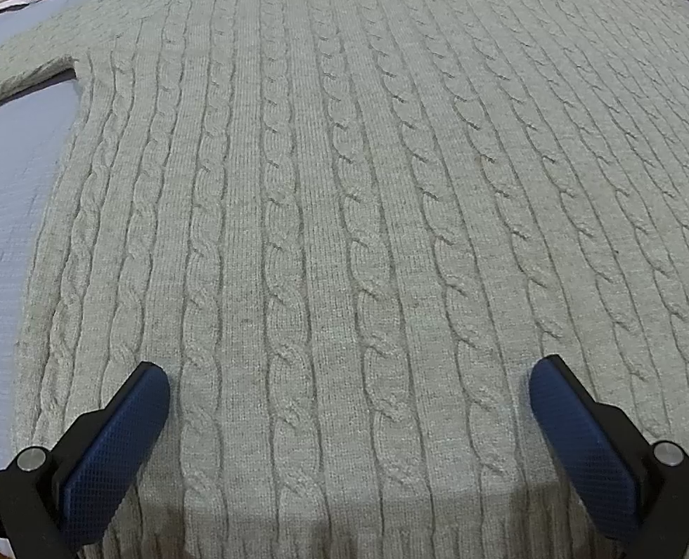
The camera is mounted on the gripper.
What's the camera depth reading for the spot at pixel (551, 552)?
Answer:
96 millimeters
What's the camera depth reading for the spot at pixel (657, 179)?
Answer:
159 millimeters
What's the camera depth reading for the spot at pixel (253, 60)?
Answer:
203 millimeters
